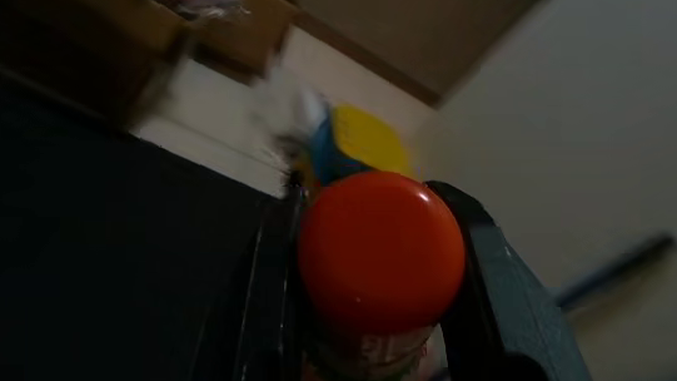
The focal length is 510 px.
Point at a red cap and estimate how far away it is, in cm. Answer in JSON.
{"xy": [379, 240], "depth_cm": 7.4}
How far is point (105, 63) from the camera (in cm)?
101.5
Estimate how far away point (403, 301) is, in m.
0.070
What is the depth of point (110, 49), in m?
0.997
